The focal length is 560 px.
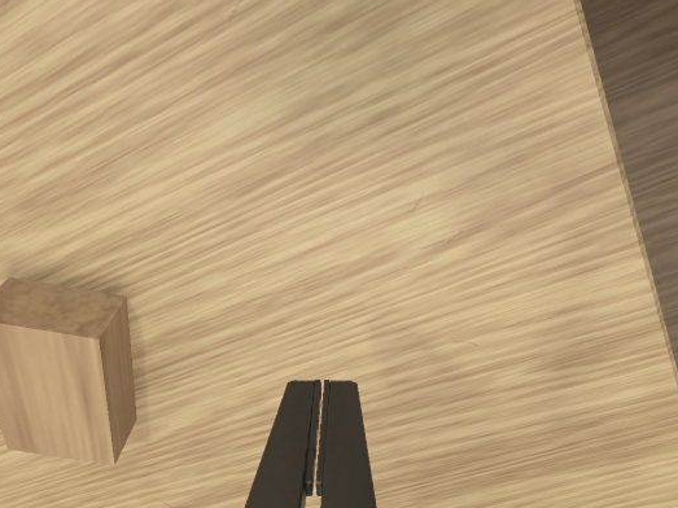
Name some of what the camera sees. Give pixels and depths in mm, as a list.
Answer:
- block (58, 368): 212 mm

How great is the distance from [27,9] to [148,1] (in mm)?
37

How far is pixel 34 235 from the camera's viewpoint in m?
0.211

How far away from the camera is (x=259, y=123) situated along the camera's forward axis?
0.181 metres

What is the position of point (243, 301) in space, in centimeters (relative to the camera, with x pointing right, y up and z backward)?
(-3.8, -1.9, -22.1)

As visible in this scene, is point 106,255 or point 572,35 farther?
point 106,255

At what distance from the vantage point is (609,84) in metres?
0.877

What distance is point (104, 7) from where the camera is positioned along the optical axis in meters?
0.166

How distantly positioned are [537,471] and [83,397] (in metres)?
0.204

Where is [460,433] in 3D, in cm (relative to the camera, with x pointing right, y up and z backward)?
(5.5, -8.2, -25.3)

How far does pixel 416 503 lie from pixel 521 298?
13.7cm

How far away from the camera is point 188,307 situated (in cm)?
22.5

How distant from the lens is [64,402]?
222mm

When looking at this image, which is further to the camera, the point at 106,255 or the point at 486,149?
the point at 106,255

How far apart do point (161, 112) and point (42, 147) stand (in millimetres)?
45

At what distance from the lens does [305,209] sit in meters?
0.196

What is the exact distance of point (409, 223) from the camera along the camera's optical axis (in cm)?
19.6
